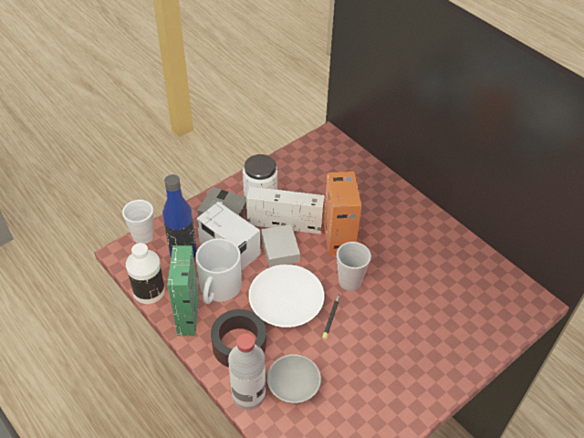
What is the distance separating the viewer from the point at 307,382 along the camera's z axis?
134.0 centimetres

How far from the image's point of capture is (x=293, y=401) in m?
1.28

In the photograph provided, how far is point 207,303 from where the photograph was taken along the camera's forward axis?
1.42m

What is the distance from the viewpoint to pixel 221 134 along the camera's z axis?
2.90 metres

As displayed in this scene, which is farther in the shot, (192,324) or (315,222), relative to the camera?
(315,222)

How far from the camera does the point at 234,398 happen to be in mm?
1292

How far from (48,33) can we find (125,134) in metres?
0.86

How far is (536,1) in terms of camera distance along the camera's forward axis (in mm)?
3623

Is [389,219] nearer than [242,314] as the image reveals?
No

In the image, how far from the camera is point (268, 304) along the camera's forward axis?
145.6cm

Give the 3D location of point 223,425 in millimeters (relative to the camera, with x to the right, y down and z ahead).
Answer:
(-204, 611, 2065)

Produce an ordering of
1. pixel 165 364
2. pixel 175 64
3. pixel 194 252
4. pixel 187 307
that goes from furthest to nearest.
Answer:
pixel 175 64, pixel 165 364, pixel 194 252, pixel 187 307

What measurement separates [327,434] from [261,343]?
20.9 cm

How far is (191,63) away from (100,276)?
1236 mm

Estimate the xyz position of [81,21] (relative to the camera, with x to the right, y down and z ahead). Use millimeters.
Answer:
(-1030, -968, 3421)

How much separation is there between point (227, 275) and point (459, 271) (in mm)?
511

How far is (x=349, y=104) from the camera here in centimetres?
173.8
